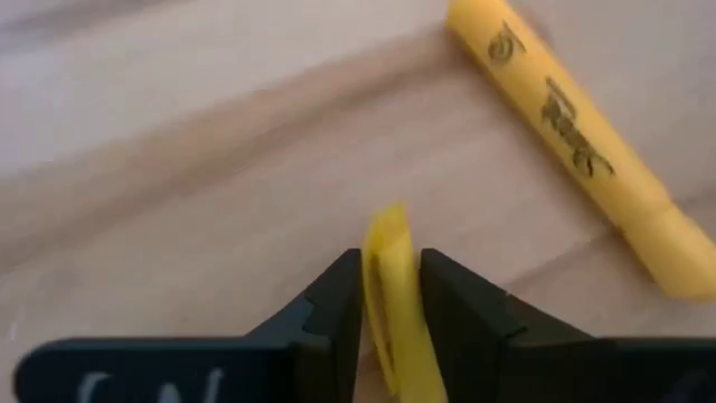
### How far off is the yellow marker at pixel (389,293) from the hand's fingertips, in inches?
0.4

